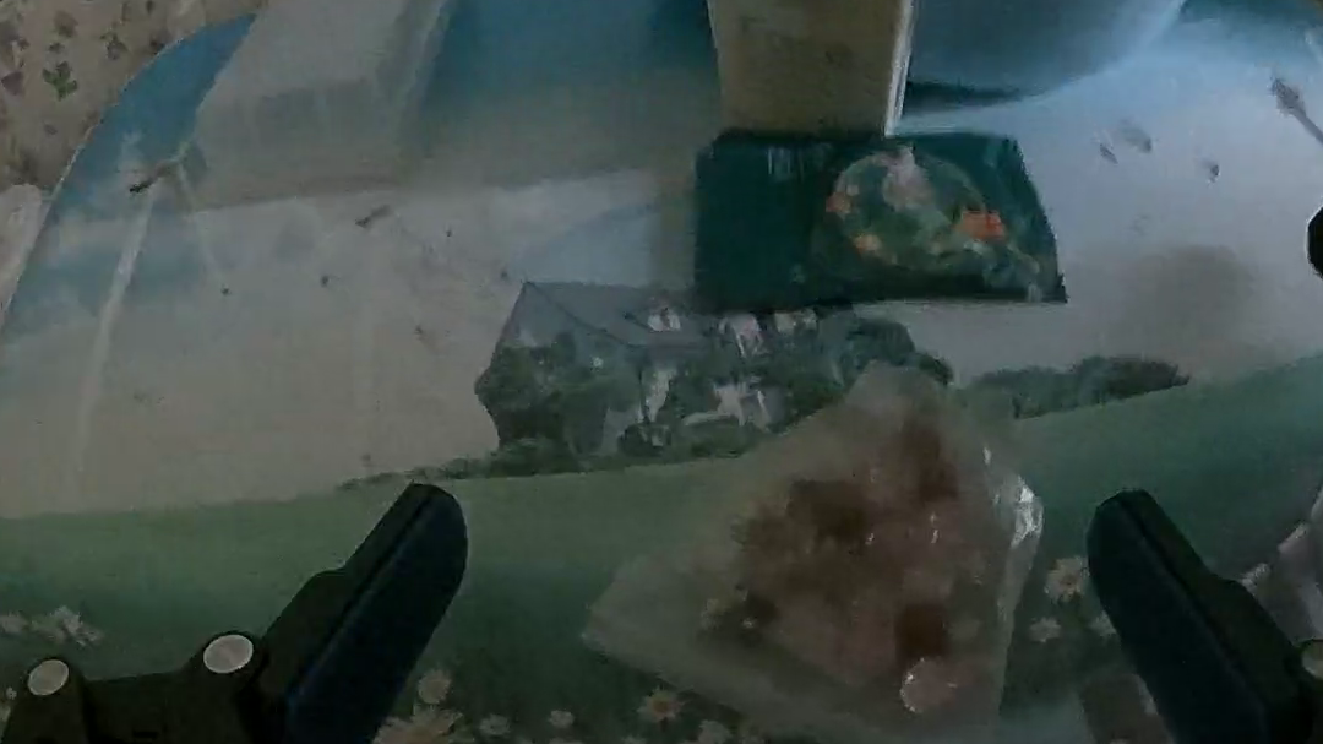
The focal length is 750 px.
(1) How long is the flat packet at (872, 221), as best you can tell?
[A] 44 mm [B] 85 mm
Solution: [B]
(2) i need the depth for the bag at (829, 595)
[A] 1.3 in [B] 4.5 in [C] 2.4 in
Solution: [B]
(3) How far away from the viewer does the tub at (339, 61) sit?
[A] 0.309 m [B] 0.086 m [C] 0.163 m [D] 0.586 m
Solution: [C]
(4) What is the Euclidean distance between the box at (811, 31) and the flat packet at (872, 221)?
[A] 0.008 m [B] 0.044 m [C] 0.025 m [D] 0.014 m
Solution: [B]
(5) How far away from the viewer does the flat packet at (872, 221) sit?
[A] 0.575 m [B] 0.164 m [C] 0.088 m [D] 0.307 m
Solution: [B]
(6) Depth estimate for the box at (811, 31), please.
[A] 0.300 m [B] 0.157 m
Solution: [B]
